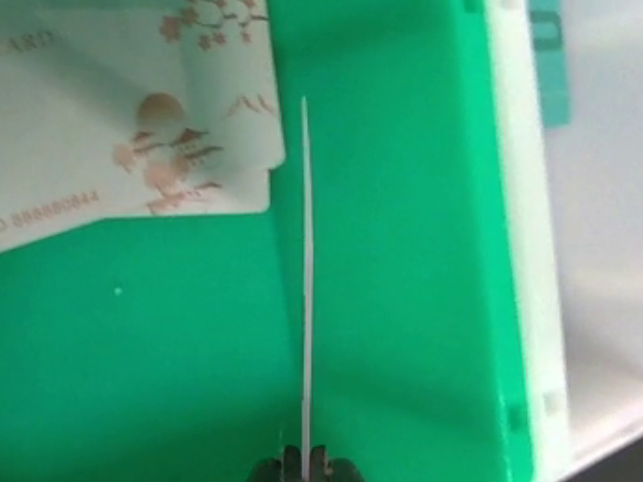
point <548, 267> depth estimate (millimetres): 160
sensor-to-point <584, 6> distance (millimetres): 255
farther of point <10, 192> and point <282, 112>: point <282, 112>
